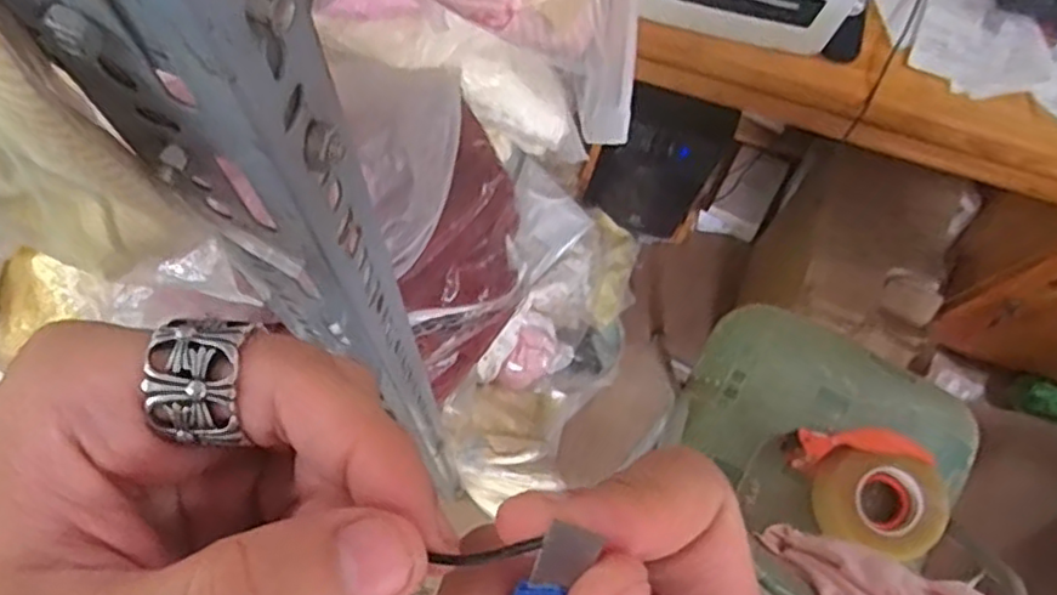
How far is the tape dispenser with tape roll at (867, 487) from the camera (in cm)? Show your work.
Edges: (785, 457), (950, 516)
Real span ≈ 22.4 cm
Apparent span = √((950 − 785)² + (516 − 457)²) = 175 px
Focal length ≈ 760 px
Distance from the camera = focal length × real span ÷ apparent span = 760 × 22.4 ÷ 175 = 97.3 cm
